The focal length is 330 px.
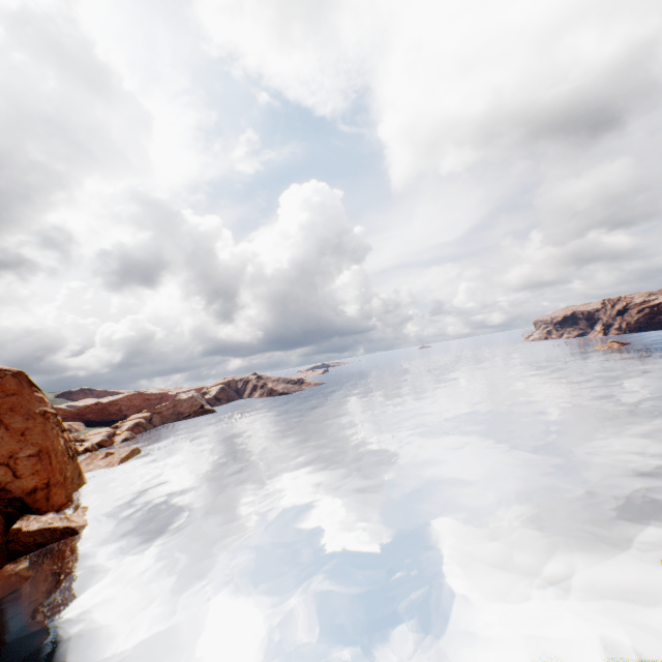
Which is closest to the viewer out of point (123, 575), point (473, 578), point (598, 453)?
point (473, 578)

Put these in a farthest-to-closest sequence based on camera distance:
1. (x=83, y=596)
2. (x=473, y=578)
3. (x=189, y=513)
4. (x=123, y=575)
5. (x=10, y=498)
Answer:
(x=10, y=498) → (x=189, y=513) → (x=123, y=575) → (x=83, y=596) → (x=473, y=578)

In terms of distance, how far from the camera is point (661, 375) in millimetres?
54500

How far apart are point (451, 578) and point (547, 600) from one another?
452cm

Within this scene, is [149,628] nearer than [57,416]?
Yes

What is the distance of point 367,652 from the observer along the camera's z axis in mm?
14781

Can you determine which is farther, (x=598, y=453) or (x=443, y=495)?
(x=598, y=453)

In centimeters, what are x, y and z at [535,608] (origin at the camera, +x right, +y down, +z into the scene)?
(952, 1294, 1542)

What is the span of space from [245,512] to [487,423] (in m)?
33.3

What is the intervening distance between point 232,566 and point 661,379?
66942 millimetres

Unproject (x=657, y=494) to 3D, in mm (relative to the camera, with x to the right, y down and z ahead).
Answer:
(22184, 11145, 22500)

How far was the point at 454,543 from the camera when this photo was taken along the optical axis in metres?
21.2

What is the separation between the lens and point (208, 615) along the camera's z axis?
18.8 m

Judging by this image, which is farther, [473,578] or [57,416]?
[57,416]

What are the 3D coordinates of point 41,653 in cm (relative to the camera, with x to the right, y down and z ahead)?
(-1590, 1772, 1820)

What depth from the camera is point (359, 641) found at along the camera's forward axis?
15.4 meters

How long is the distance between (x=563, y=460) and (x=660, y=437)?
1044 cm

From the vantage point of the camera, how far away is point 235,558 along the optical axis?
78.9 ft

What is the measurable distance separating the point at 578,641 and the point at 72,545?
3906 centimetres

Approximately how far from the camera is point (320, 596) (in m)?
18.8

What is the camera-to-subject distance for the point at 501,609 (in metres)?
15.7

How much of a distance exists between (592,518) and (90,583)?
1377 inches

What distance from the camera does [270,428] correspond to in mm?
69250
